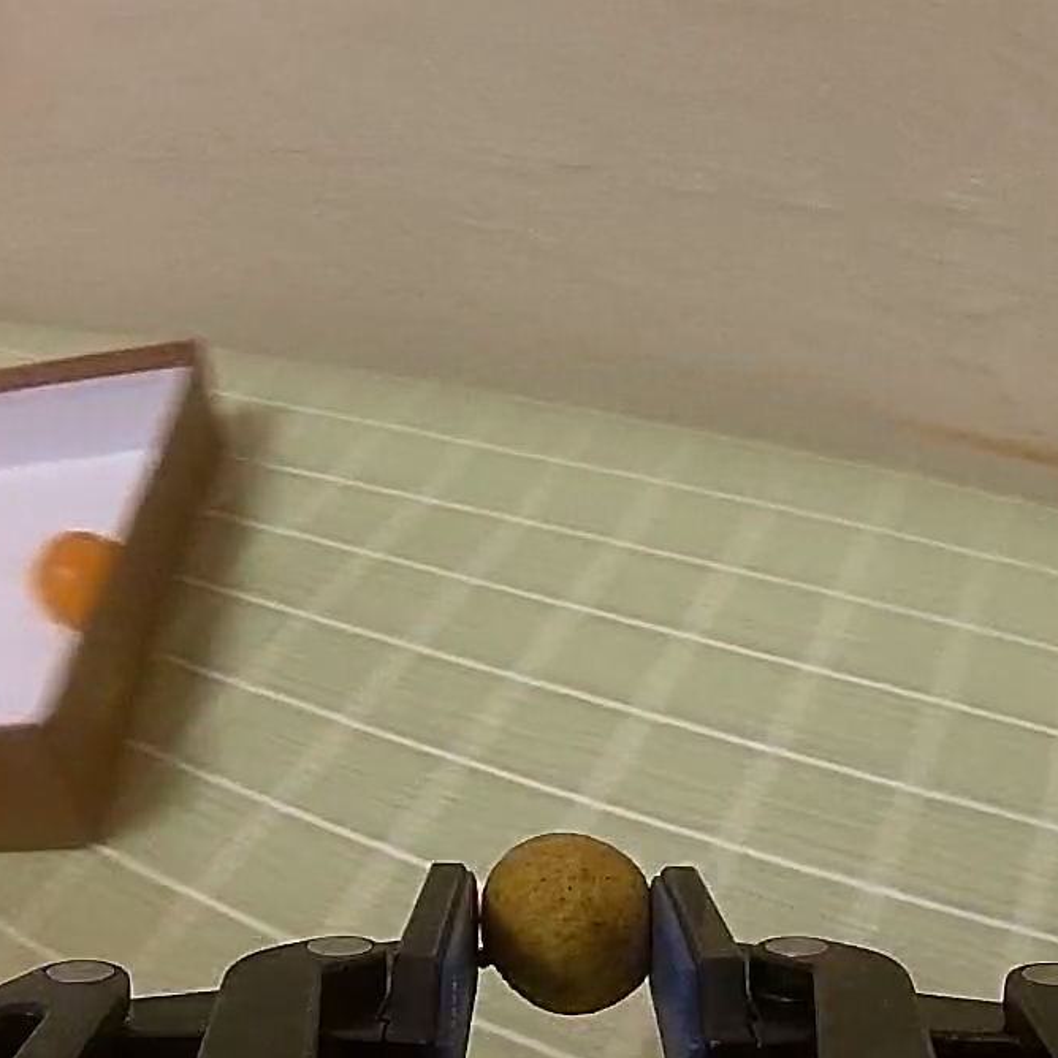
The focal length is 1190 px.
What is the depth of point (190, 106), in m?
0.458
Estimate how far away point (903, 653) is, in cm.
32.4
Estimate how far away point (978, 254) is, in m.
0.359
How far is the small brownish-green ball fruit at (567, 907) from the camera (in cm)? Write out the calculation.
Real size ≈ 2.0 cm
Opposite edges: (567, 833), (567, 1016)
Apparent size = 1016 − 833 = 183 px
Depth = focal length × real size ÷ apparent size = 1190 × 2.0 ÷ 183 = 13.0 cm
